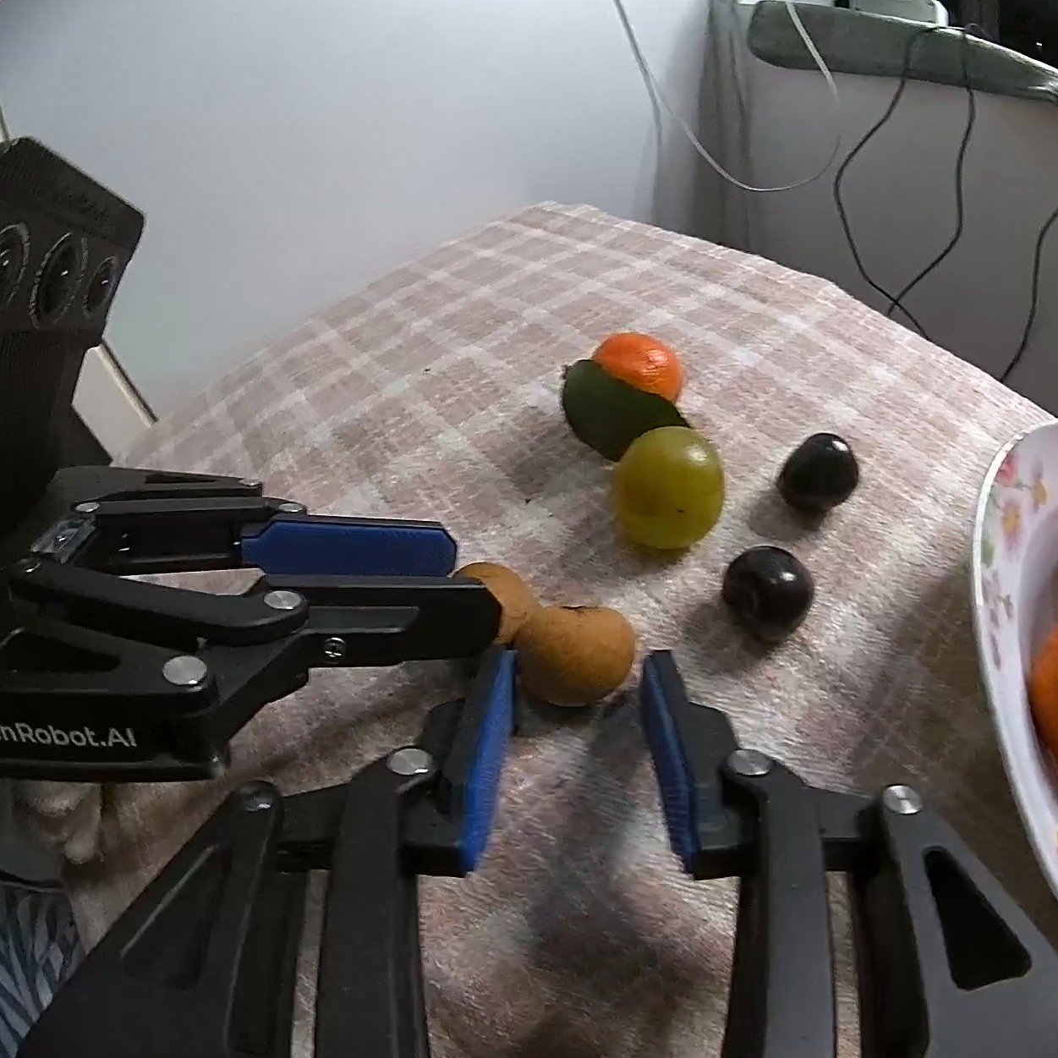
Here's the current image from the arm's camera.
> Set the gripper width for the green fruit @ (x=669, y=476): how wide is it (cm)? A rough figure will do. Spell it out.
three centimetres
